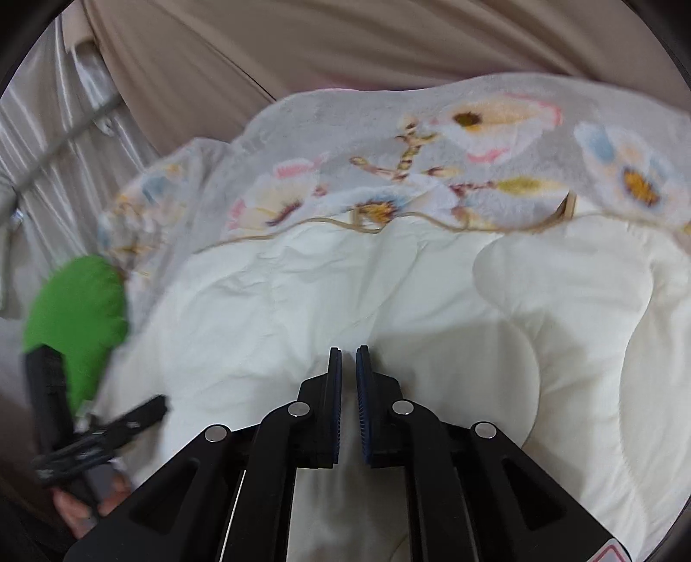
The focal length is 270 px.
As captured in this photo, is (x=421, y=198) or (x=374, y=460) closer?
(x=374, y=460)

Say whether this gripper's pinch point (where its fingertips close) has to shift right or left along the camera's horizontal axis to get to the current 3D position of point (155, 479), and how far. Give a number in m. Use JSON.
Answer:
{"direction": "left", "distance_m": 0.051}

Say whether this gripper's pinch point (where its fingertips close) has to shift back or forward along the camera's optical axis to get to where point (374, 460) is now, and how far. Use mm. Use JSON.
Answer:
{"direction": "back", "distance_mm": 62}

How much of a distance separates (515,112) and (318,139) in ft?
0.986

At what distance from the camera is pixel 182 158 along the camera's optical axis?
1.690 ft

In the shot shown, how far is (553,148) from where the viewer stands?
187 millimetres

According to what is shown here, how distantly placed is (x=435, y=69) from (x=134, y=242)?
706 mm

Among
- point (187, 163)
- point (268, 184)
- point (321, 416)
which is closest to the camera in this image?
point (321, 416)

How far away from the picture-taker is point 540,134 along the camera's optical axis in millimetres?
197

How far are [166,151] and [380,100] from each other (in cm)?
58.7

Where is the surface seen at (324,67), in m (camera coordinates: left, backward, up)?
(0.043, -0.373, 0.415)

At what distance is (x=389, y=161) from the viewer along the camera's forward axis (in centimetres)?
29.1

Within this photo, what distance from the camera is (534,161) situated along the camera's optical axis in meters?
0.197

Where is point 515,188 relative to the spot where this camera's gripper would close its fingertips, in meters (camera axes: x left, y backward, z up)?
(-0.153, -0.071, 0.130)

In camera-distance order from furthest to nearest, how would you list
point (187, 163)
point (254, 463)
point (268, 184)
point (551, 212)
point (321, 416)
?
point (187, 163) > point (268, 184) > point (551, 212) > point (321, 416) > point (254, 463)

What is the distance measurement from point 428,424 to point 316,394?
4.2 cm

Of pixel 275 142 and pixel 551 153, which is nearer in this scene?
pixel 551 153

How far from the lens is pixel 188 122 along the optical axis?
50.8 centimetres

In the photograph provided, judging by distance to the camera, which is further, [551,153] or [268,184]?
[268,184]

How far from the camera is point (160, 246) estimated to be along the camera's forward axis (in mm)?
457

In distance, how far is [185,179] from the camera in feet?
1.682

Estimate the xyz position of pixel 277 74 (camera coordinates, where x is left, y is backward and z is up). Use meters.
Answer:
(0.144, -0.402, 0.438)

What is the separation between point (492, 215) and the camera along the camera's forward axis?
197 mm

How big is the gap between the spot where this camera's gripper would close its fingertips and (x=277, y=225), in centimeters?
24.9

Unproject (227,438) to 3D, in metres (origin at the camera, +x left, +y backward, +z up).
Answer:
(0.035, -0.064, -0.043)

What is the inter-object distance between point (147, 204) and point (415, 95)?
60.5 cm

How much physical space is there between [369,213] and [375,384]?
19.6cm
